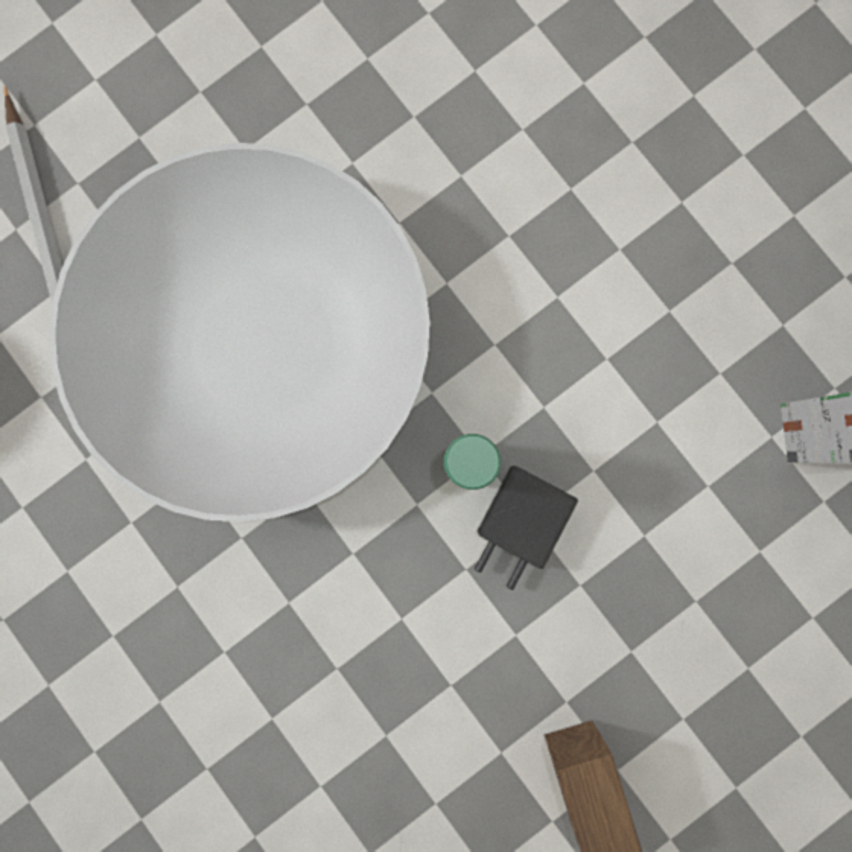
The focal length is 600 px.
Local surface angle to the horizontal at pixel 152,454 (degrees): 48 deg
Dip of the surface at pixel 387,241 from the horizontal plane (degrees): 59 deg
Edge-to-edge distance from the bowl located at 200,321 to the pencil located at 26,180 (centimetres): 3 centimeters
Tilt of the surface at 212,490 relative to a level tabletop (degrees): 52 deg
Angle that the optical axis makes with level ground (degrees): 86 deg
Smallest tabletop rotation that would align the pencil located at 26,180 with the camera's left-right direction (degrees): 73 deg
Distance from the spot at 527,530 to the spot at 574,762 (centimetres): 11 centimeters
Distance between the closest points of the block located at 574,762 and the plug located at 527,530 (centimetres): 8 centimeters
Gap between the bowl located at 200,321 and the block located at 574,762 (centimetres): 17 centimeters
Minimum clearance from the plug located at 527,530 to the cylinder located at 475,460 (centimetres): 1 centimeter
